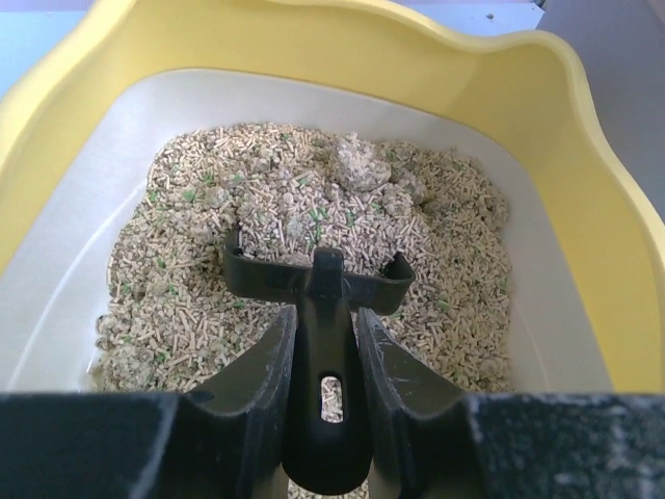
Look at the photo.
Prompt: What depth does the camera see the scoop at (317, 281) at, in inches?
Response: The scoop at (317, 281) sits about 6.2 inches away.

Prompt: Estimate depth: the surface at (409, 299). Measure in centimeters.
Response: Around 23.5 centimeters.

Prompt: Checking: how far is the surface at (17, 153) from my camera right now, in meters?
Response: Close to 0.118 meters.

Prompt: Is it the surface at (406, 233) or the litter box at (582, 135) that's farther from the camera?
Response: the surface at (406, 233)

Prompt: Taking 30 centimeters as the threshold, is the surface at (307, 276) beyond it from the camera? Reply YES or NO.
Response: NO.

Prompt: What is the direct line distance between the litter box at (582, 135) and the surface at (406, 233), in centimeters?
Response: That's roughly 10.4 centimeters.

